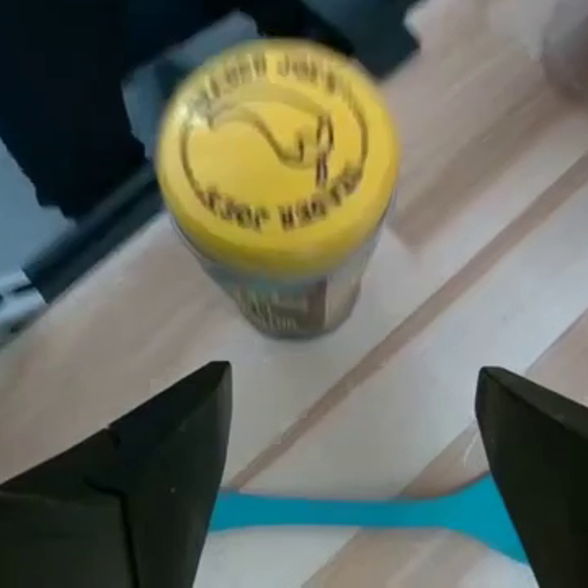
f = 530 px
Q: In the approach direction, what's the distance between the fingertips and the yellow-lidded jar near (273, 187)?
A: 0.6 cm.
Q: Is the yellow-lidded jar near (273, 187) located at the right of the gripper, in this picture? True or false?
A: False.
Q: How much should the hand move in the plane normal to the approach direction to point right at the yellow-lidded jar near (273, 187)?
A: Left: 1.7 cm / up: 4.0 cm.
